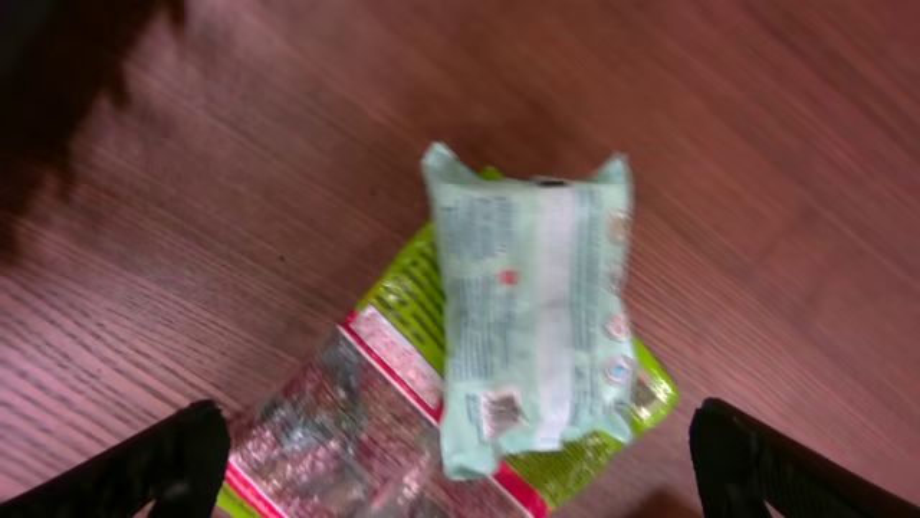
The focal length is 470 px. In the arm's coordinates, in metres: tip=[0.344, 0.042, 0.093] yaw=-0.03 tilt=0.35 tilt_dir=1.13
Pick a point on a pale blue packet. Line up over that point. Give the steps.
Pale blue packet: at (532, 235)
Where the gripper would land: (423, 309)
Error right in the picture ≈ 0.037 m
Error up in the picture ≈ 0.032 m
Picture right, in the arm's axes = (cos(yaw), sin(yaw)) = (cos(-0.03), sin(-0.03)) = (1.000, -0.030)
Picture up, in the arm's axes = (-sin(yaw), cos(yaw)) = (0.030, 1.000)
Move = error right × picture right + error up × picture up = 0.037 × (1.000, -0.030) + 0.032 × (0.030, 1.000) = (0.038, 0.031) m
Goal = tip + move = (0.344, 0.042) + (0.038, 0.031) = (0.382, 0.073) m
Length of the move = √(0.038² + 0.031²) = 0.049 m
Lined up already (within 0.02 m)? 0.049 ≥ 0.02, so no
